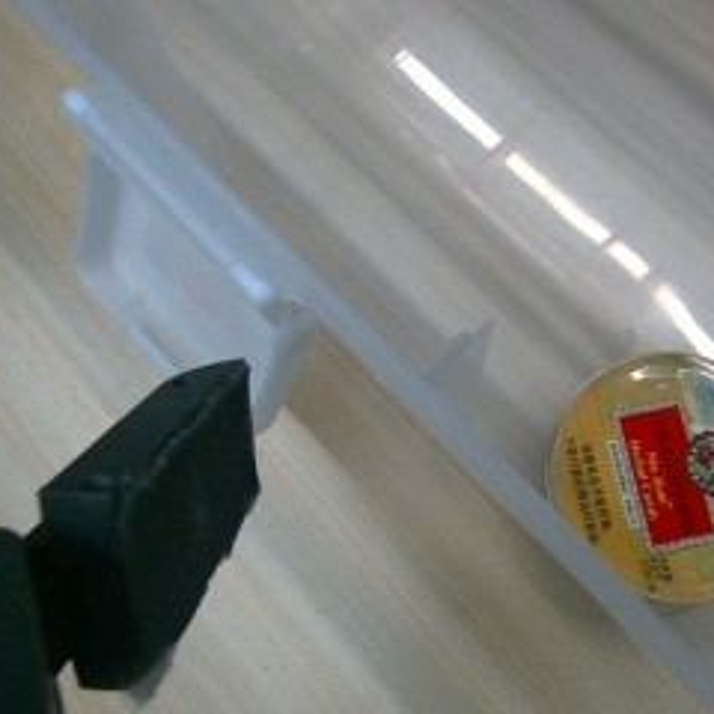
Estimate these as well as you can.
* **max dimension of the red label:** 36 mm
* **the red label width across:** 15 mm
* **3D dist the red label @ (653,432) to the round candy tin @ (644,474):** 12 mm
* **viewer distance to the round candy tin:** 178 mm
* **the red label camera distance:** 182 mm
